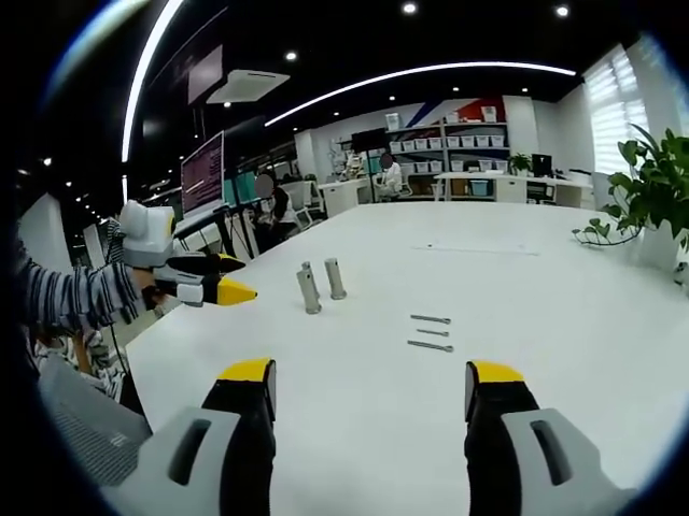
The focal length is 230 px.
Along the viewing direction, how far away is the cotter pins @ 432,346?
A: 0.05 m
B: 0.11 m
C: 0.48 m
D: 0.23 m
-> D
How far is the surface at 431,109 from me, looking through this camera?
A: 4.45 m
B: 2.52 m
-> A
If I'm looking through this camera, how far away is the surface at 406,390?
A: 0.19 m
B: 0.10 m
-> A
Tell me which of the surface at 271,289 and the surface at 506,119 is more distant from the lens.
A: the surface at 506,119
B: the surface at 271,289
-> A
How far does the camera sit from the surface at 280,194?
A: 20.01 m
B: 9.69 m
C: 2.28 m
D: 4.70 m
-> C
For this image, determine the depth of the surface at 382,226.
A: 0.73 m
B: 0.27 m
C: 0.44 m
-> A
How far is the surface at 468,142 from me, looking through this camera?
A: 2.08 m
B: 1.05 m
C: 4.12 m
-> C
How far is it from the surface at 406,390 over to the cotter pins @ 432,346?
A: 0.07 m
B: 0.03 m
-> A
